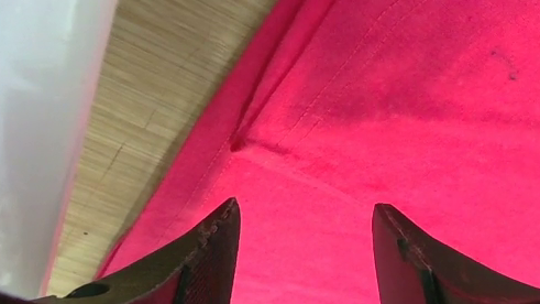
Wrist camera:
(1) To get my fingers lined up with the cloth at (450, 79), which way and how far do I move sideways?
A. left 5 centimeters B. right 5 centimeters
Solution: B
(2) What is the forward (approach-axis) distance from the jaw tips to the cloth at (450, 79)?
A. 4 centimeters B. 6 centimeters C. 10 centimeters
Solution: A
